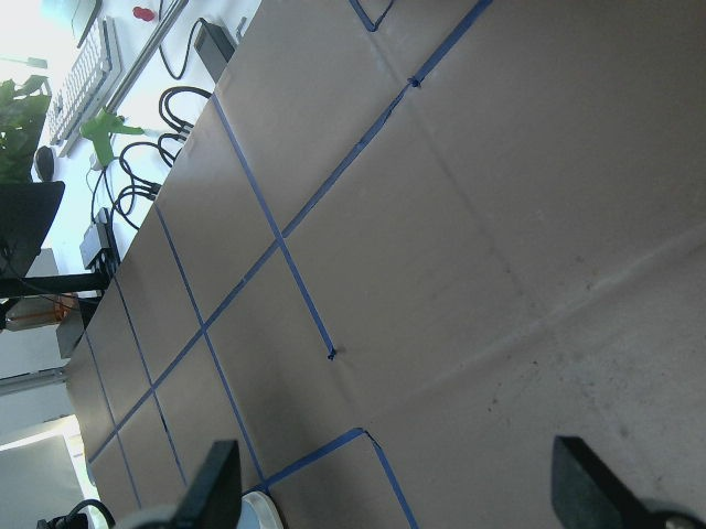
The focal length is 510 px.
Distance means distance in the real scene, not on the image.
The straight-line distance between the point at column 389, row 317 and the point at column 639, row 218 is 0.244 meters.
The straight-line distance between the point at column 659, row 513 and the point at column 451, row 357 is 0.360 meters.
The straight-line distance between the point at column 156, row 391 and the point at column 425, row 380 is 0.615 meters.
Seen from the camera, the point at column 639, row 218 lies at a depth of 0.347 meters.
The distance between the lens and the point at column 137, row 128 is 0.996 meters.
